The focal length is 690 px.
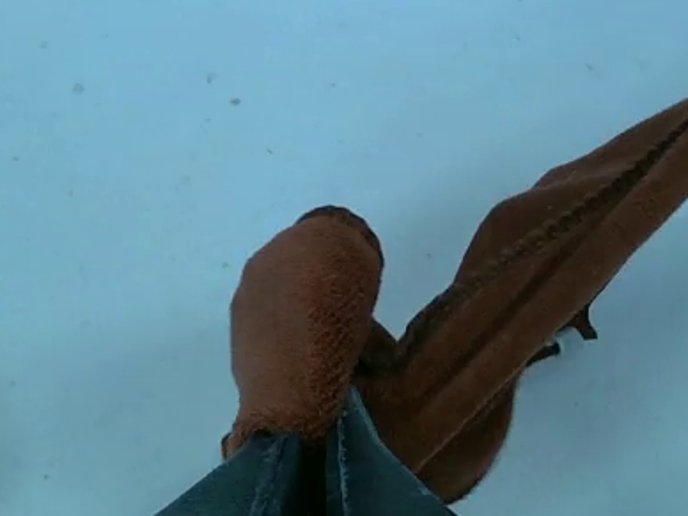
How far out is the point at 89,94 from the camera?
1.584 feet

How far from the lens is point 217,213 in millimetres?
455

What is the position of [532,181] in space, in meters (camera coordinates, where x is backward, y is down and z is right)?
(-0.486, -0.053, 0.133)

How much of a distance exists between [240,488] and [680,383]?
1.357 ft

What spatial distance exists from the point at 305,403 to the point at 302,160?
37.0cm

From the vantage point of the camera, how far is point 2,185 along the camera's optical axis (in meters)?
0.450

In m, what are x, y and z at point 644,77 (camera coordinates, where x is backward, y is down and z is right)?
(-0.533, -0.140, 0.233)

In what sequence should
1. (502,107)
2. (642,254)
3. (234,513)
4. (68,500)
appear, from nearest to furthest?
(234,513) → (68,500) → (642,254) → (502,107)

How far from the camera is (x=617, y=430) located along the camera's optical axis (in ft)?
1.371

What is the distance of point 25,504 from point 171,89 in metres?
0.282

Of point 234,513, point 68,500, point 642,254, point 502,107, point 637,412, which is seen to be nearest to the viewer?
point 234,513

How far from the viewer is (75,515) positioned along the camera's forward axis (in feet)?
1.226

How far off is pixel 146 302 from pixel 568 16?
1.286 feet

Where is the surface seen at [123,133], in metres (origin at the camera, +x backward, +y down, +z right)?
(-0.472, -0.083, -0.149)

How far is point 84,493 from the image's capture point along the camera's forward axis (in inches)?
14.89

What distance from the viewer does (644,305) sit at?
0.453 m

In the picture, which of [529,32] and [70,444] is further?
[529,32]

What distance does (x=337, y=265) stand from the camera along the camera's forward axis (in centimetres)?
13.7

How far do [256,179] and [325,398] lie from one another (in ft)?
1.180

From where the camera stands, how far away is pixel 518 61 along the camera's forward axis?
52.8 cm

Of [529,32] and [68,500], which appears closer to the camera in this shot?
[68,500]

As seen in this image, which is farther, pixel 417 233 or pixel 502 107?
pixel 502 107

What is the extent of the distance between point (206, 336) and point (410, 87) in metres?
0.234
